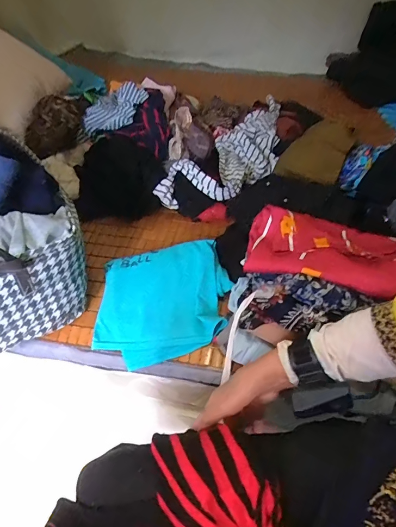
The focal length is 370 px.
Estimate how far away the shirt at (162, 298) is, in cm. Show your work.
Edges: (95, 321), (226, 321)
Physical span ≈ 24.6 cm
Span in pixels = 226 − 95 = 131 px
Distance from the camera = focal length × physical span ÷ span in pixels = 370 × 24.6 ÷ 131 = 69.5 cm
